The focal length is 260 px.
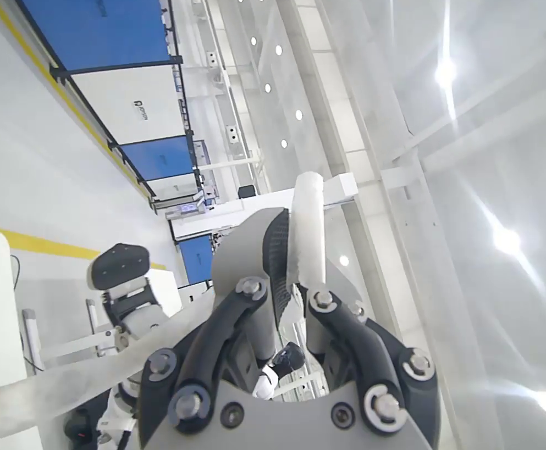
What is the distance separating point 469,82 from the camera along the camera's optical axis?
5.640 meters

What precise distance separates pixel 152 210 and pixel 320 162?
5.623 metres

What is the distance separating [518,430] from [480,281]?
4.107m

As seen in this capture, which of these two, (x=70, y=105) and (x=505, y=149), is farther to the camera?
(x=505, y=149)

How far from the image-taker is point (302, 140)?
9.364 meters

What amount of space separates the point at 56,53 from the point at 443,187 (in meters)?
7.942

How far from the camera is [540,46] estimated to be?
164.53 inches

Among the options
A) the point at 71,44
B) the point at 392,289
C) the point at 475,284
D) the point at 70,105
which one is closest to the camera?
the point at 71,44

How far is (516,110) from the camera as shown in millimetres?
4834

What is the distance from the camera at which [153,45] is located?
2422 millimetres

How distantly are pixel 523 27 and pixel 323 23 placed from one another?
596.8 centimetres

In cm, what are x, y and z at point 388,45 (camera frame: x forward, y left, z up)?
(739.7, -335.1, 527.7)

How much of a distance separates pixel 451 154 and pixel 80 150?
758.2 cm

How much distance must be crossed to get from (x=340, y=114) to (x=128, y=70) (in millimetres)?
6977

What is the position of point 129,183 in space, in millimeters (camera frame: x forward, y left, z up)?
(4404, 2356, 680)

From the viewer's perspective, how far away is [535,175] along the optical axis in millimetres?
4764

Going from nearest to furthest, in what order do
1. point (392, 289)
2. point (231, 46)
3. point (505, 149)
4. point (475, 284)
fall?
point (505, 149), point (475, 284), point (392, 289), point (231, 46)

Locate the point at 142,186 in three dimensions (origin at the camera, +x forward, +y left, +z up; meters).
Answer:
(5.264, 2.556, 0.759)

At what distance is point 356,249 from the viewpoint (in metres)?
8.951

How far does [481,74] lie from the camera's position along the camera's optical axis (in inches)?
210.56

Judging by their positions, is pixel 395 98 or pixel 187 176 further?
pixel 395 98

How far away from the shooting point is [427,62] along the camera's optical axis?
6.494 m

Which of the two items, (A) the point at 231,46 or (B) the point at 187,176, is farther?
(A) the point at 231,46
